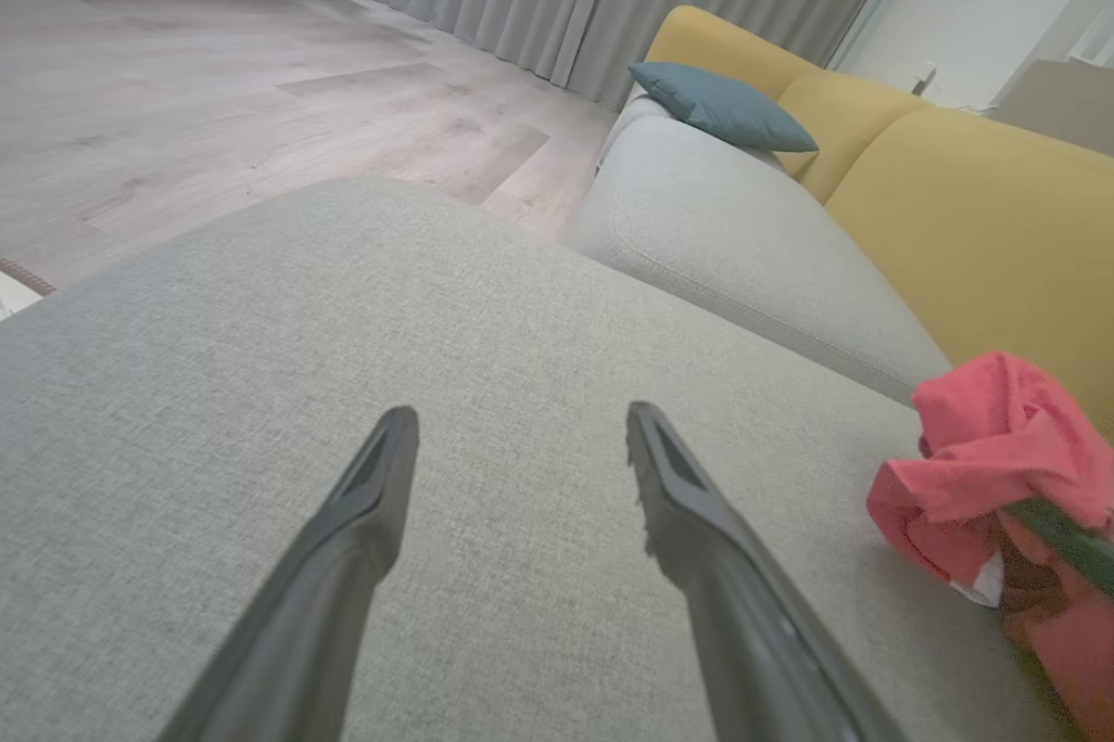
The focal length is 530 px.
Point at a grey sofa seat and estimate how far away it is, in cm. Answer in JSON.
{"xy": [695, 217], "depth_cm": 72.0}
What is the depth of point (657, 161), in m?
0.94
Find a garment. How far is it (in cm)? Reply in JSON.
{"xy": [1013, 447], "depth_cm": 23.4}
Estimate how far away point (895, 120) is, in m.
1.38
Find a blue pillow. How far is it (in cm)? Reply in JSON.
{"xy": [709, 100], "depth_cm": 152.1}
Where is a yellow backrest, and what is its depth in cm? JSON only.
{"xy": [1037, 244], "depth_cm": 73.9}
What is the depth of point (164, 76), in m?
1.32
